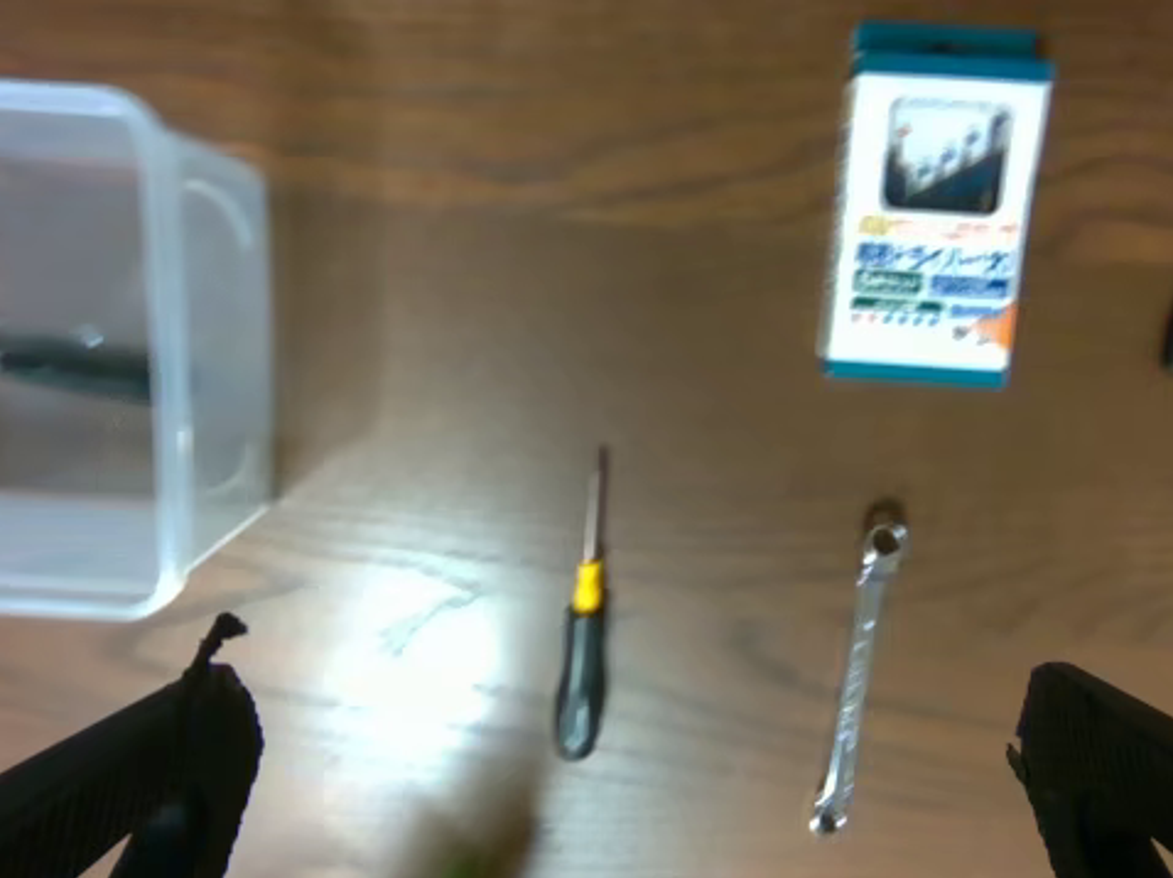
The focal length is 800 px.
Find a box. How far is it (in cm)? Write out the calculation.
Position in the image: (950, 84)
Opposite edges: (842, 193), (1027, 215)
Size in pixels = √((1027 − 842)² + (215 − 193)²) = 186 px
Actual size ≈ 7.5 cm
Distance = focal length × actual size / size in pixels = 800 × 7.5 / 186 = 32.3 cm
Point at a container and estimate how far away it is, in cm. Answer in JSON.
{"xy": [62, 229], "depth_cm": 36.3}
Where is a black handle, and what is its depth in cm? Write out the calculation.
Position in the image: (580, 690)
Opposite edges: (572, 759), (592, 613)
Size in pixels = √((592 − 572)² + (759 − 613)²) = 147 px
Actual size ≈ 7.3 cm
Distance = focal length × actual size / size in pixels = 800 × 7.3 / 147 = 39.7 cm
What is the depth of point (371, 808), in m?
0.412
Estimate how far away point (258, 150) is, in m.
0.354
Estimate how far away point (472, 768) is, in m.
0.405
